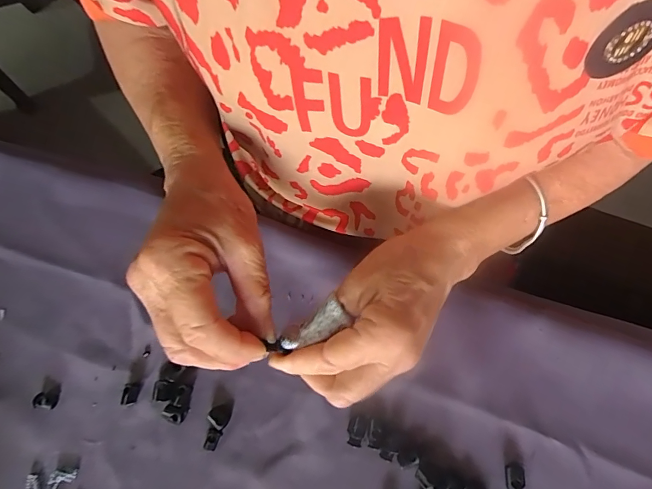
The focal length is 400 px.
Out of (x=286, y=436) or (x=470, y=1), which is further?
(x=286, y=436)

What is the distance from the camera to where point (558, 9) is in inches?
5.88

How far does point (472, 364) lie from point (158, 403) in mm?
230

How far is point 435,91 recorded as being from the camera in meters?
0.190

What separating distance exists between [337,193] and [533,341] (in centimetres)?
18.5

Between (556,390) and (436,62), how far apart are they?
24.3 centimetres

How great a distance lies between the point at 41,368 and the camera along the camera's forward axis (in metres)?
0.319

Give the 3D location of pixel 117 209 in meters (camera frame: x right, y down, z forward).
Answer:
(-0.174, -0.030, 0.356)

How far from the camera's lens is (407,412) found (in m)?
0.284

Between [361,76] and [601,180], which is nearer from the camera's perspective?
[361,76]

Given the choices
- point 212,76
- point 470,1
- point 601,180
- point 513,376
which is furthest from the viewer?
point 513,376

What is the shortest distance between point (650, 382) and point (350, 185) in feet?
0.856

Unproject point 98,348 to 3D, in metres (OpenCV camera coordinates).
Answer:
(-0.169, 0.078, 0.320)

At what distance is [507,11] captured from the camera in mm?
153

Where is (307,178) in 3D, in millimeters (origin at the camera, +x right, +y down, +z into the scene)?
(-12, -47, 287)

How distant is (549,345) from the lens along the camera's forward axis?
284mm

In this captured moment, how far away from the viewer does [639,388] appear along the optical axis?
0.875ft

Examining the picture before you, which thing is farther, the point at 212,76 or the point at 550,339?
the point at 550,339

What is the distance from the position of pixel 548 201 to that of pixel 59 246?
375 mm

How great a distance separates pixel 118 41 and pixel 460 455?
380 mm

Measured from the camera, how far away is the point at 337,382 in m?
0.228

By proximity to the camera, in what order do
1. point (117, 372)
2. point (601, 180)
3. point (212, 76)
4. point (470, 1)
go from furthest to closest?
point (117, 372), point (601, 180), point (212, 76), point (470, 1)

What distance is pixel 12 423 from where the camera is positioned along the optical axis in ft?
1.011
